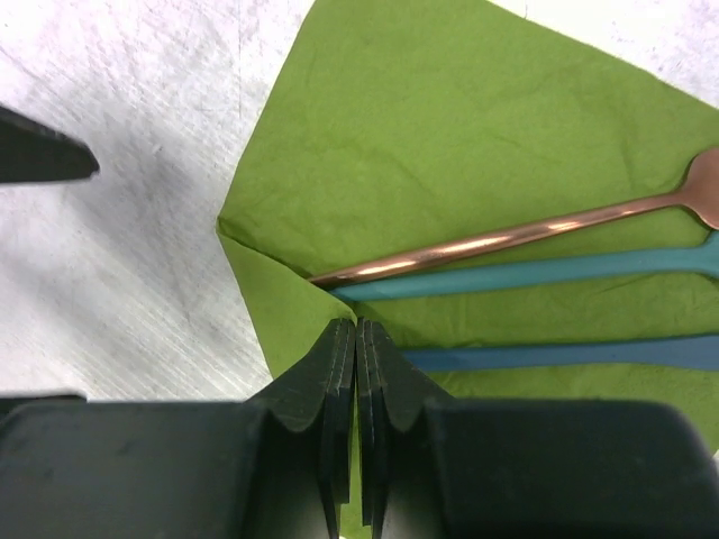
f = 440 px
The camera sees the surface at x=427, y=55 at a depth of 15.5 centimetres.
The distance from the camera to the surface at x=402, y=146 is 16.1 centimetres.
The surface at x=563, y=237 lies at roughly 15.2 centimetres from the camera.
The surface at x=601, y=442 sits 3.1 centimetres from the camera.
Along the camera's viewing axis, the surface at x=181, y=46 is 17.8 centimetres out.
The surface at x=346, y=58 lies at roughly 16.2 centimetres from the camera.
